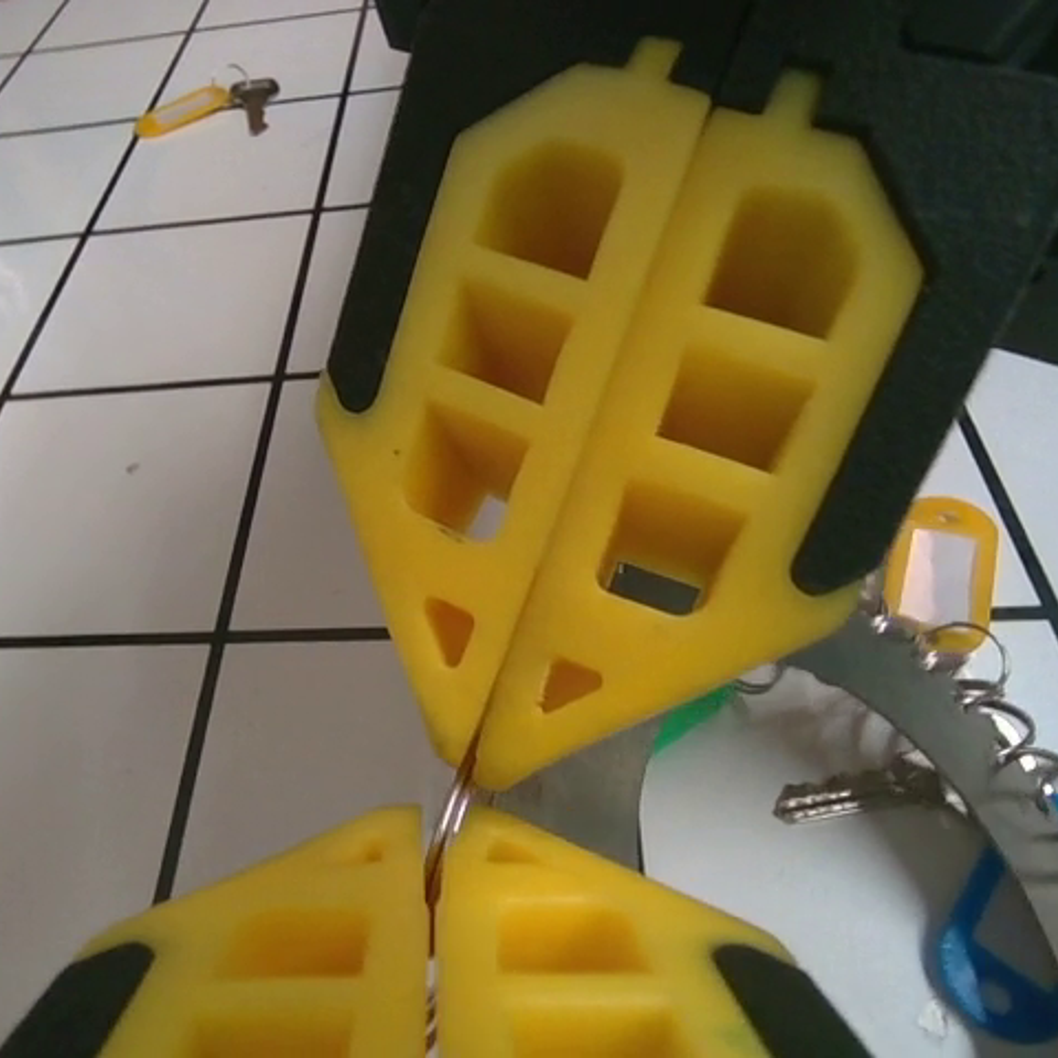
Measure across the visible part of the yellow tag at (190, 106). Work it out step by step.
Real span ≈ 4.9 cm
Opposite edges: (135, 130), (228, 91)
Apparent span = √((228 − 135)² + (130 − 91)²) = 101 px
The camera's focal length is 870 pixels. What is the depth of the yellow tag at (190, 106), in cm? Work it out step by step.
Distance from the camera = focal length × real span / apparent span = 870 × 4.9 / 101 = 42.2 cm
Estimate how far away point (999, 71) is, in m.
0.06
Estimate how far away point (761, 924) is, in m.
0.17
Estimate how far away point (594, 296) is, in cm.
7.4
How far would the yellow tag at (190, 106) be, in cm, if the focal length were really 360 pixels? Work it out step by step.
Distance from the camera = focal length × real span / apparent span = 360 × 4.9 / 101 = 17.5 cm
